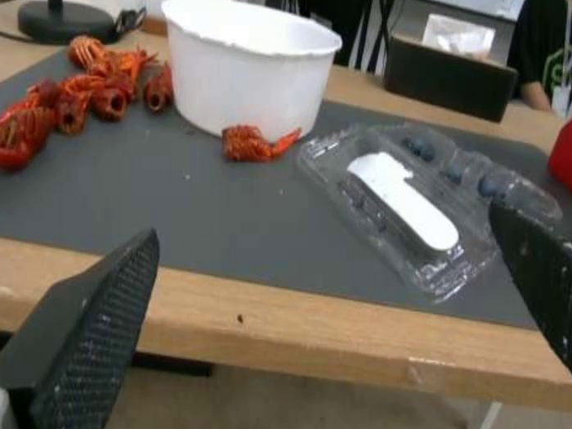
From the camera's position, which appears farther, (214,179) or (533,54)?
(533,54)

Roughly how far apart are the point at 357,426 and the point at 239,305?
1.021 metres

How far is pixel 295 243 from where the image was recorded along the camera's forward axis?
0.332 meters

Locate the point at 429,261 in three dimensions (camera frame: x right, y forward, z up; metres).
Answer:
(0.118, 0.331, -0.029)

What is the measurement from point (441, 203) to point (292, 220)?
0.476 feet

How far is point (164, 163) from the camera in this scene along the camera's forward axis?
0.392 metres

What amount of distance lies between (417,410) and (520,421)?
13.73 inches

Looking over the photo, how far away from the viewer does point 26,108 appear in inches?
14.84

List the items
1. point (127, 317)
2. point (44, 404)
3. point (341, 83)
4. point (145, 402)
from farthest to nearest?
point (145, 402) → point (341, 83) → point (127, 317) → point (44, 404)

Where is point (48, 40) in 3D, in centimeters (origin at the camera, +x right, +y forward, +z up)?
(-37.2, 60.9, 20.4)

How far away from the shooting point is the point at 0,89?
1.494 feet

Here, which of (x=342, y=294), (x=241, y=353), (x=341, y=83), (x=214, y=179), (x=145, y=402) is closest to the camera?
(x=241, y=353)

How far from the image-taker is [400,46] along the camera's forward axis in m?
0.723

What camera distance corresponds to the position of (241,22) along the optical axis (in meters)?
0.583

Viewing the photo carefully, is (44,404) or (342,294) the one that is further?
(342,294)

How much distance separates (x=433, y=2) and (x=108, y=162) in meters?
2.545

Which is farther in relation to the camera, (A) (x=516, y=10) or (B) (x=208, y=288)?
(A) (x=516, y=10)

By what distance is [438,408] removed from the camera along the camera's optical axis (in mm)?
1272

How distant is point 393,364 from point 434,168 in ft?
0.694

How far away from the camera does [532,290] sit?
10.1 centimetres

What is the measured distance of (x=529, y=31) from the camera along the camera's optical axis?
1750 millimetres

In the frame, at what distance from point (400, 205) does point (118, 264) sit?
0.305 m

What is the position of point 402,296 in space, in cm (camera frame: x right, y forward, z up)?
(8.8, 30.3, -4.6)
